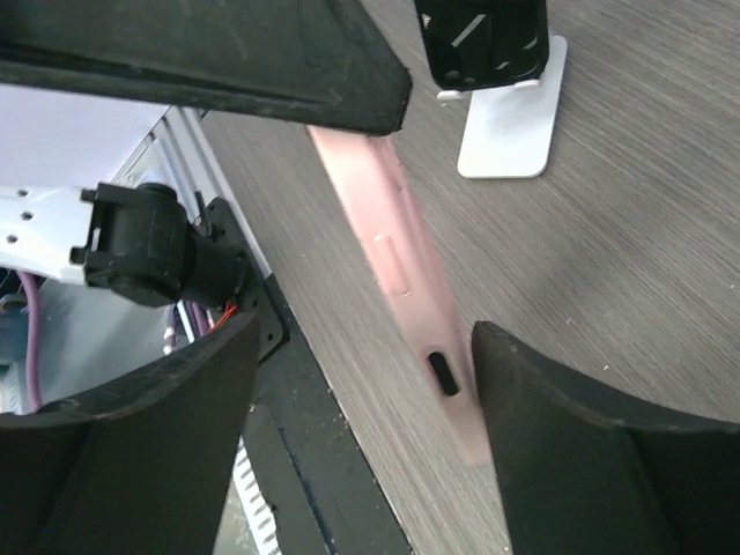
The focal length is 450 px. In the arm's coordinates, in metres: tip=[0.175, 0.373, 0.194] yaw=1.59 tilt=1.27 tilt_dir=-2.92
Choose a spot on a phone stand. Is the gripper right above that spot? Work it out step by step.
Phone stand: at (507, 138)
Going straight down, the gripper lands at: (512, 383)
Offset right in the image: about 0.016 m
Offset up in the image: about 0.173 m
Image right, in the arm's axes = (cos(yaw), sin(yaw)) = (cos(1.59), sin(1.59)) = (-0.019, 1.000)
Image up, in the arm's axes = (-sin(yaw), cos(yaw)) = (-1.000, -0.019)
Move = offset right * image right + offset up * image up = 0.016 * (-0.019, 1.000) + 0.173 * (-1.000, -0.019) = (-0.173, 0.013) m
Goal = tip + move = (0.175, 0.373) + (-0.173, 0.013) = (0.002, 0.386) m
Length of the move = sqrt((-0.173)^2 + 0.013^2) = 0.173 m
Lined up (within 0.02 m)? 0.173 >= 0.02, so no
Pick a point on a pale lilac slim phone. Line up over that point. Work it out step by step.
Pale lilac slim phone: at (363, 164)
Going straight down, the gripper lands at: (512, 383)
Offset right in the image: about 0.034 m, ignoring height (the point only appears left of the landing spot because of the viewpoint)
Offset up in the image: about 0.021 m
Image right, in the arm's axes = (cos(yaw), sin(yaw)) = (cos(1.59), sin(1.59)) = (-0.019, 1.000)
Image up, in the arm's axes = (-sin(yaw), cos(yaw)) = (-1.000, -0.019)
Move = offset right * image right + offset up * image up = 0.034 * (-0.019, 1.000) + 0.021 * (-1.000, -0.019) = (-0.022, 0.034) m
Goal = tip + move = (0.175, 0.373) + (-0.022, 0.034) = (0.153, 0.407) m
Length of the move = sqrt((-0.022)^2 + 0.034^2) = 0.040 m
Lined up already (within 0.02 m)? 0.040 >= 0.02, so no
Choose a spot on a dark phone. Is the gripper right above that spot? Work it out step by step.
Dark phone: at (481, 43)
Going straight down, the gripper lands at: (512, 383)
Offset right in the image: about 0.024 m, ignoring height (the point only appears left of the landing spot because of the viewpoint)
Offset up in the image: about 0.192 m
Image right, in the arm's axes = (cos(yaw), sin(yaw)) = (cos(1.59), sin(1.59)) = (-0.019, 1.000)
Image up, in the arm's axes = (-sin(yaw), cos(yaw)) = (-1.000, -0.019)
Move = offset right * image right + offset up * image up = 0.024 * (-0.019, 1.000) + 0.192 * (-1.000, -0.019) = (-0.192, 0.020) m
Goal = tip + move = (0.175, 0.373) + (-0.192, 0.020) = (-0.017, 0.393) m
Length of the move = sqrt((-0.192)^2 + 0.020^2) = 0.193 m
Lined up (within 0.02 m)? 0.193 >= 0.02, so no
